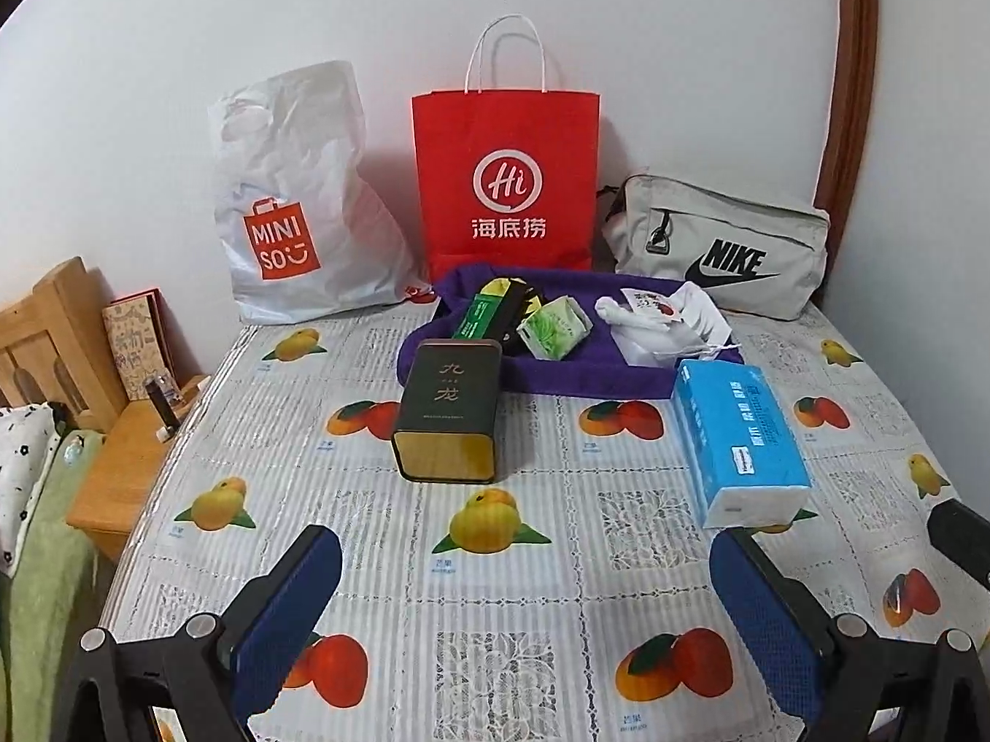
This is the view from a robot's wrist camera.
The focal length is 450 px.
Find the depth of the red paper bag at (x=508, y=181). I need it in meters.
It's about 0.512 meters away.
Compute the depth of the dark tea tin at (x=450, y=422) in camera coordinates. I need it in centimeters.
33.5 centimeters from the camera.
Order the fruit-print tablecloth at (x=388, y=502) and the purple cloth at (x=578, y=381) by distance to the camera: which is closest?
The fruit-print tablecloth.
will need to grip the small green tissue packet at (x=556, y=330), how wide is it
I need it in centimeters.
About 5.5 centimeters, judging by the image.
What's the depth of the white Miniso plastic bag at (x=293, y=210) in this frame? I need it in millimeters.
Roughly 419 millimeters from the viewpoint.
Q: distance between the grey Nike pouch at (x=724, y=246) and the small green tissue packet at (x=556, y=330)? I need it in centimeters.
Roughly 29.0 centimeters.
